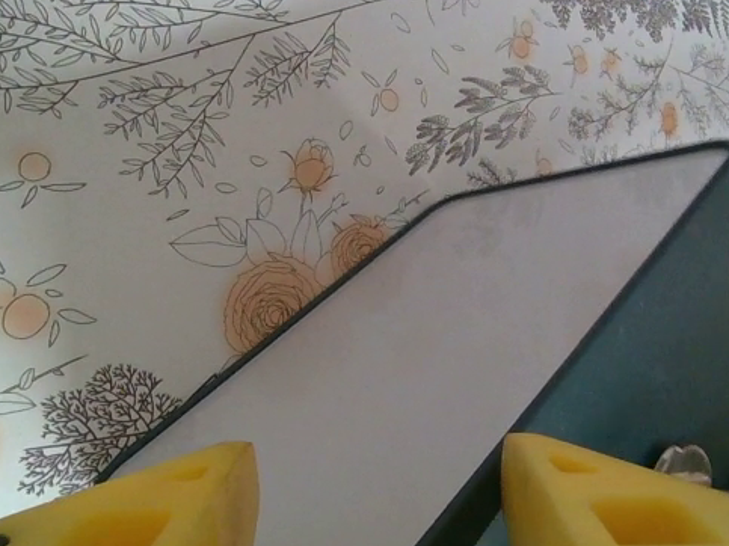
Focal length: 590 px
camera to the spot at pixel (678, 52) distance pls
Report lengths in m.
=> The distance between the lens and the spot at pixel (678, 52) is 0.369 metres.
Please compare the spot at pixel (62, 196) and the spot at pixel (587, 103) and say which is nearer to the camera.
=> In the comparison between the spot at pixel (62, 196) and the spot at pixel (587, 103), the closer to the camera is the spot at pixel (62, 196).
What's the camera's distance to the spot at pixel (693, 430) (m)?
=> Relative to the camera, the spot at pixel (693, 430) sits at a depth of 0.131 metres.
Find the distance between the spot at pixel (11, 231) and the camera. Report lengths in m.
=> The z-distance from the camera to the spot at pixel (11, 231) is 0.163 metres.
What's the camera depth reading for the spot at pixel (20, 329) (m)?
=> The z-distance from the camera to the spot at pixel (20, 329) is 0.165 metres.
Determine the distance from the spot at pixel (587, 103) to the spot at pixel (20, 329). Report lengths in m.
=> The segment joining the spot at pixel (587, 103) and the spot at pixel (20, 329) has a length of 0.284 metres.
